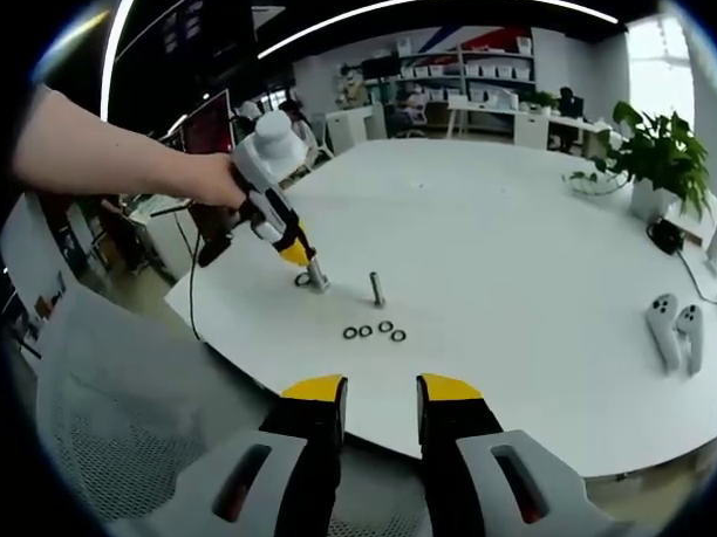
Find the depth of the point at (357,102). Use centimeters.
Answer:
It's 393.3 cm away.
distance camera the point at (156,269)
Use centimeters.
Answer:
Somewhere near 239.3 cm.
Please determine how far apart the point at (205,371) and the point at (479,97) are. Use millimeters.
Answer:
~5283 mm
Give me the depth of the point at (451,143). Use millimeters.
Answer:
Looks like 950 mm.
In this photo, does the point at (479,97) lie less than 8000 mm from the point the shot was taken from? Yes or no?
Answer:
yes
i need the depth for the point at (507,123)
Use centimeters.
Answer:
317.9 cm, roughly.
